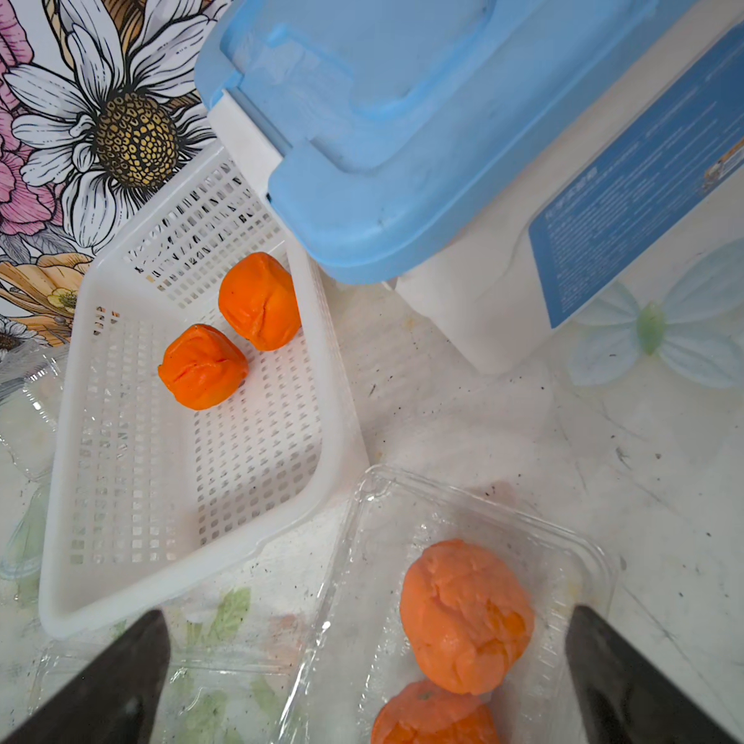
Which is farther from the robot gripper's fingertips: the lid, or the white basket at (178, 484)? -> the white basket
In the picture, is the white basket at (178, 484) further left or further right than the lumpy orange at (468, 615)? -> left
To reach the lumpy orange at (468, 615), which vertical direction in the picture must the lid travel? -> down
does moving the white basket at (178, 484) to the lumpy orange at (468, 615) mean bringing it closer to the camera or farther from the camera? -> closer
